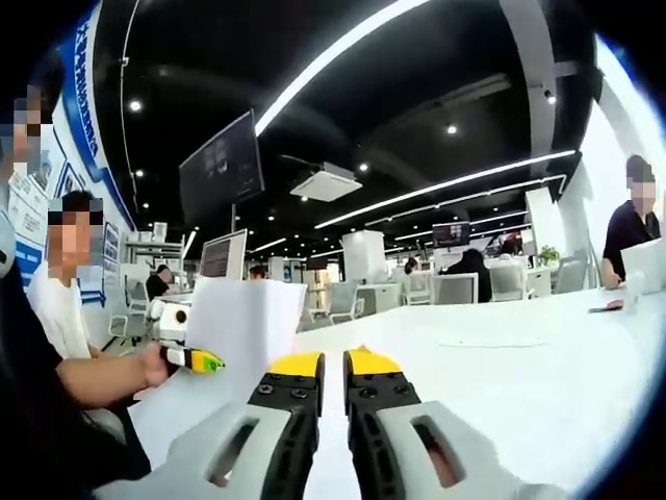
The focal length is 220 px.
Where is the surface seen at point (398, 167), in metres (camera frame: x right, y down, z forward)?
(1.140, -1.511, 3.546)

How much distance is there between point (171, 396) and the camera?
0.728 ft

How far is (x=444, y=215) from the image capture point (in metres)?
5.533

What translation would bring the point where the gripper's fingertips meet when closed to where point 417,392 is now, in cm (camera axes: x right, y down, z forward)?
(11.8, 15.8, 14.0)

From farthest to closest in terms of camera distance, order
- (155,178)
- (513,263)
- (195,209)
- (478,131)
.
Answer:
(155,178)
(478,131)
(513,263)
(195,209)

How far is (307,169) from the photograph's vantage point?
3.393 m

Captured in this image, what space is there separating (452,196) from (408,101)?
131.23 inches

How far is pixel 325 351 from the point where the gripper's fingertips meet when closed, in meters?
0.449

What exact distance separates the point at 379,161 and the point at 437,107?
1.439m

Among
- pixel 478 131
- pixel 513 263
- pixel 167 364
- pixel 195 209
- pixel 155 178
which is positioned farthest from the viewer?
pixel 155 178

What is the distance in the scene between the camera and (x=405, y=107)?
7.162 feet

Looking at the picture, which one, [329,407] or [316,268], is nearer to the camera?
[329,407]

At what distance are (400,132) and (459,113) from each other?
0.935 m

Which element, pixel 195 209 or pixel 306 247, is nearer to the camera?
pixel 195 209

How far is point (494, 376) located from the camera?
0.238 meters

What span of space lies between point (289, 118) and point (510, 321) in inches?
111.19

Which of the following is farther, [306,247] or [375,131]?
[306,247]

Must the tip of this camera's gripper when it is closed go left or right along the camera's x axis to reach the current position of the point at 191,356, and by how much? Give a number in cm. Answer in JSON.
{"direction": "left", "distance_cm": 19.1}

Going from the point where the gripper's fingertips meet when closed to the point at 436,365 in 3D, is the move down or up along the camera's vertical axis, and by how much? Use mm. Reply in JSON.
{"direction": "down", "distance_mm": 163}

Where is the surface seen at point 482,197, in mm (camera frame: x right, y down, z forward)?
(3759, -1398, 4478)

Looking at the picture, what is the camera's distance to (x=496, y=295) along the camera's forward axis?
1.906 meters

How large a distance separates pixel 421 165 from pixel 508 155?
184.9cm

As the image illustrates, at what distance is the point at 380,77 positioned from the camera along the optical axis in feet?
5.711

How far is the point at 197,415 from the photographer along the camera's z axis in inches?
7.74

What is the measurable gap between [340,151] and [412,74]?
1.657m

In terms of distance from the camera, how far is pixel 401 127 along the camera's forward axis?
254.9 cm

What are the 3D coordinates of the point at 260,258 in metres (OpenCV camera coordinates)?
(-2.027, 0.170, 5.874)
